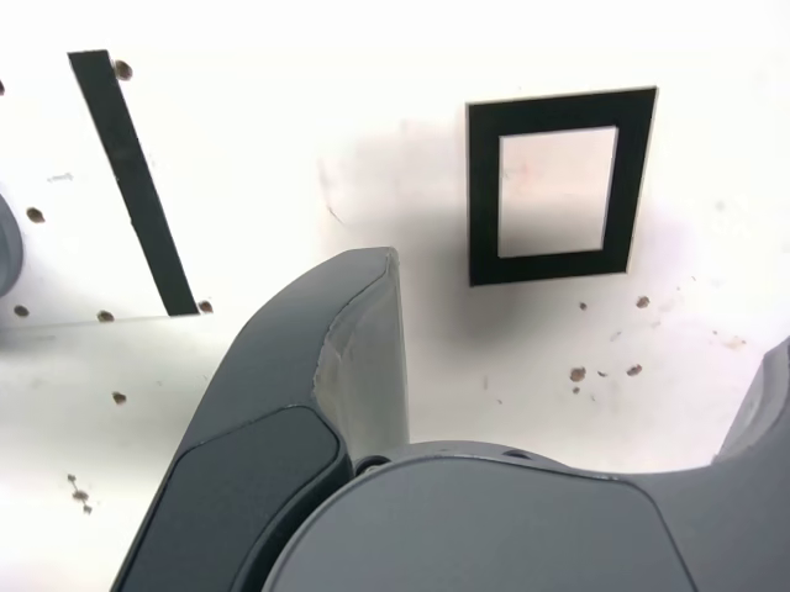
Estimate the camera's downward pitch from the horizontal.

61°

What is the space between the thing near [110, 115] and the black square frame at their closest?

17.0 cm

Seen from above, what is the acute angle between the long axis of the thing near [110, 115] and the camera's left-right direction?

84°

